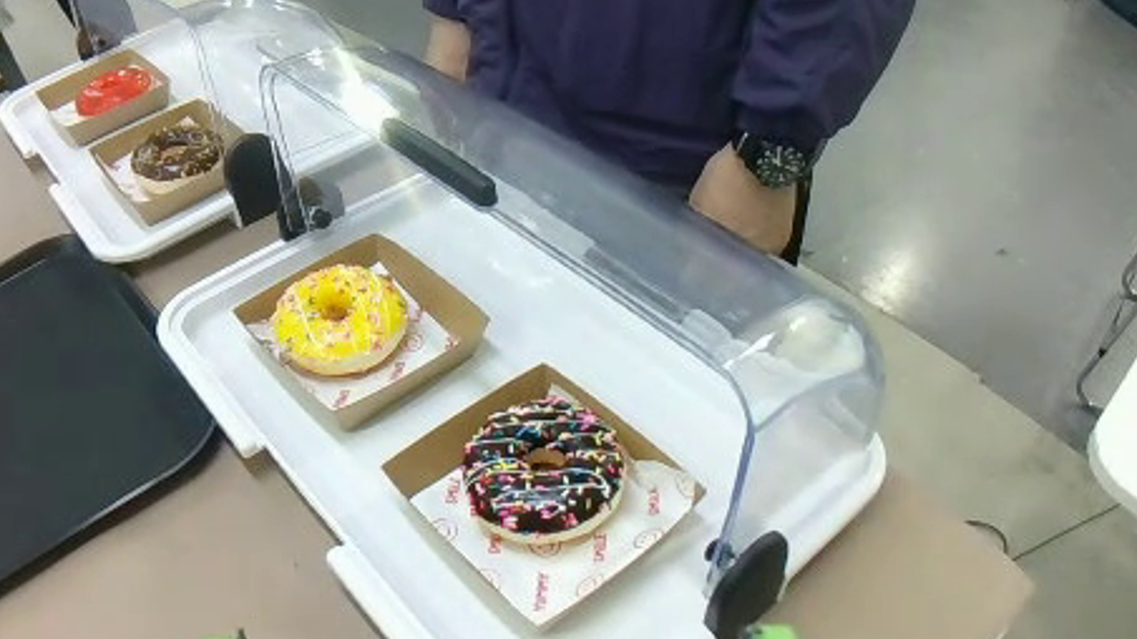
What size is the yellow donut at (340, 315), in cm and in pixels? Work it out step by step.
Physical span ≈ 9.3 cm
Opposite edges: (272, 320), (406, 320)
Apparent span = 406 − 272 = 134 px
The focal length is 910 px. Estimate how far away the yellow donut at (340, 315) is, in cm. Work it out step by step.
Depth = focal length × physical span ÷ apparent span = 910 × 9.3 ÷ 134 = 63.2 cm
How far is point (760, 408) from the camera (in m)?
0.349
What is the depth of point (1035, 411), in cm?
149.9
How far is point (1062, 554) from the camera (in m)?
1.285
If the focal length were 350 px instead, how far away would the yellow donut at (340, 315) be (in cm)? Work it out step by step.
Depth = focal length × physical span ÷ apparent span = 350 × 9.3 ÷ 134 = 24.3 cm
